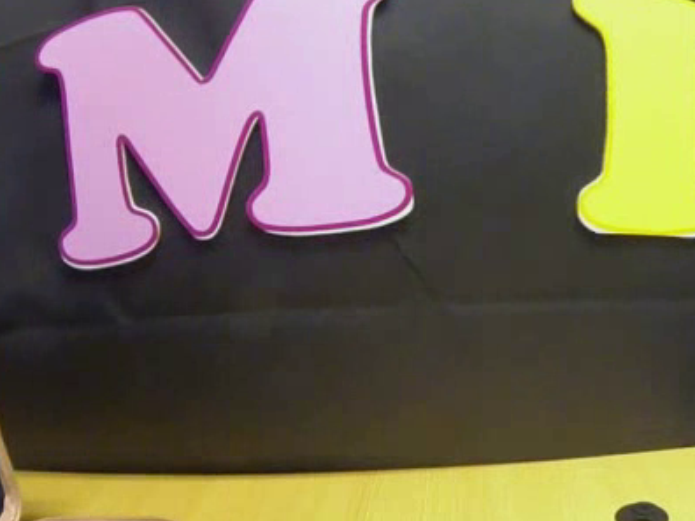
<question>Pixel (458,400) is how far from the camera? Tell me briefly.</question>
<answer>Approximately 57.3 centimetres.</answer>
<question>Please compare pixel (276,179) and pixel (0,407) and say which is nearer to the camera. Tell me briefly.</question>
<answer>Pixel (276,179), by the look of it.</answer>
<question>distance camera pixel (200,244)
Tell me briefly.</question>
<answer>The camera is 53.8 centimetres from pixel (200,244).</answer>
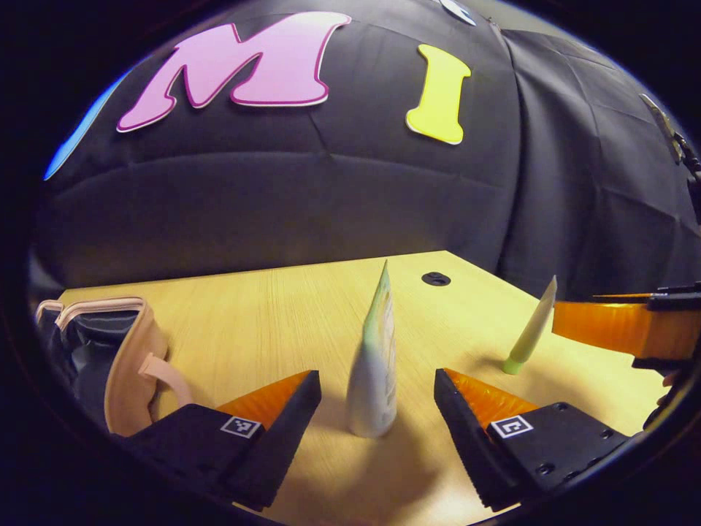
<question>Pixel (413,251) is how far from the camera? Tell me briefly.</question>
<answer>Approximately 51.7 centimetres.</answer>
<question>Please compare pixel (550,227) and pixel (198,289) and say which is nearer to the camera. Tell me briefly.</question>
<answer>Pixel (198,289), by the look of it.</answer>
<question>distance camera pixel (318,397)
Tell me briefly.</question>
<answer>The camera is 13.3 centimetres from pixel (318,397).</answer>
